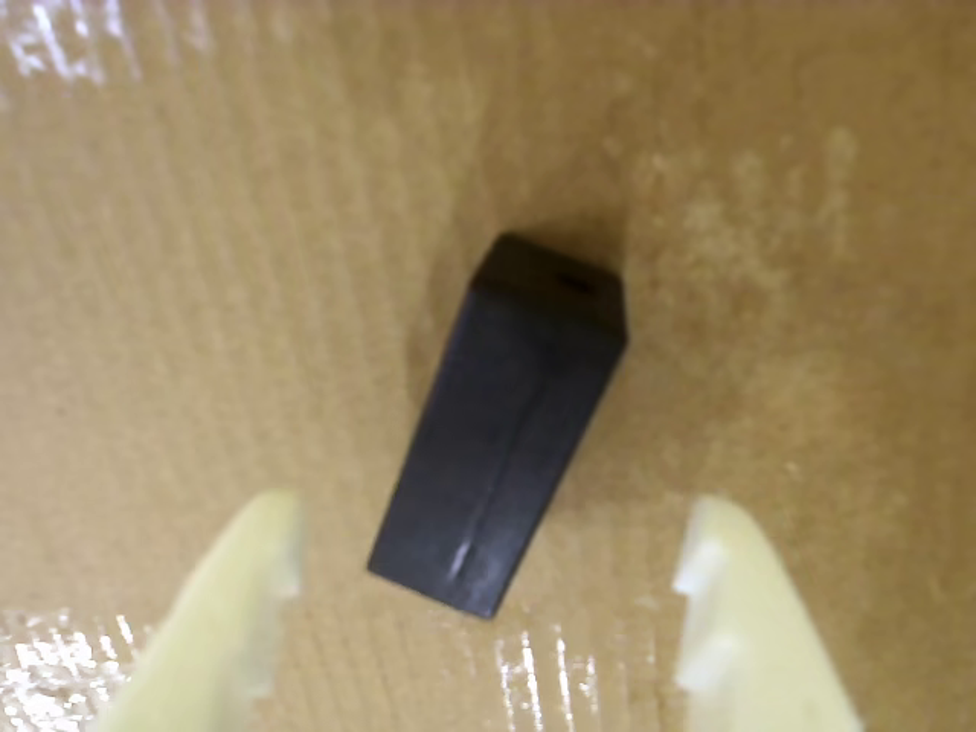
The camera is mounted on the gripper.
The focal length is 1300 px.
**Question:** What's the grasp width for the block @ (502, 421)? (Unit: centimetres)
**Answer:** 1.5 centimetres

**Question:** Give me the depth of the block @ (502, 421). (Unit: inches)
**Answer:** 4.8 inches

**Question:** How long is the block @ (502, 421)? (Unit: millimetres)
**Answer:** 37 millimetres

